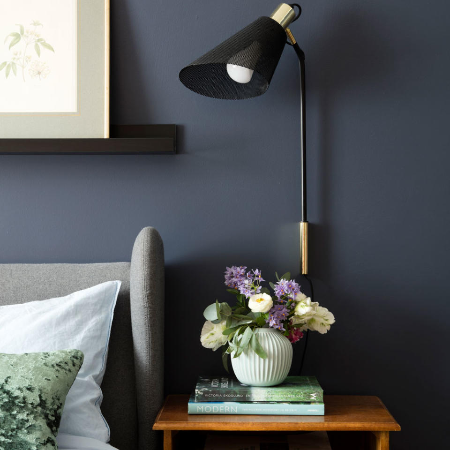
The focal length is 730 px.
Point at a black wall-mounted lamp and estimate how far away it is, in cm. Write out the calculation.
Position in the image: (254, 78)
Edge pixels: (239, 31), (307, 271)
Apparent size = √((307 − 239)² + (271 − 31)²) = 249 px
True size ≈ 51.4 cm
Distance from the camera = focal length × true size ÷ apparent size = 730 × 51.4 ÷ 249 = 150.7 cm
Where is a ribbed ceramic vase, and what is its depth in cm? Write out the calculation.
Position in the image: (266, 365)
Edge pixels: (241, 382), (288, 339)
Apparent size = √((288 − 241)² + (382 − 339)²) = 64 px
True size ≈ 12.7 cm
Distance from the camera = focal length × true size ÷ apparent size = 730 × 12.7 ÷ 64 = 144.9 cm
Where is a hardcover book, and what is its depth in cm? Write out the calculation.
Position in the image: (256, 408)
Edge pixels: (187, 407), (324, 408)
Apparent size = √((324 − 187)² + (408 − 407)²) = 137 px
True size ≈ 26.8 cm
Distance from the camera = focal length × true size ÷ apparent size = 730 × 26.8 ÷ 137 = 142.8 cm
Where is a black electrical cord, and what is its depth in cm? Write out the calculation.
Position in the image: (307, 330)
Edge pixels: (299, 374), (309, 277)
Apparent size = √((309 − 299)² + (374 − 277)²) = 98 px
True size ≈ 21.8 cm
Distance from the camera = focal length × true size ÷ apparent size = 730 × 21.8 ÷ 98 = 162.4 cm
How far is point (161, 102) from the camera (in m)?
1.659
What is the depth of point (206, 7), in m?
1.658
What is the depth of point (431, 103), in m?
1.639
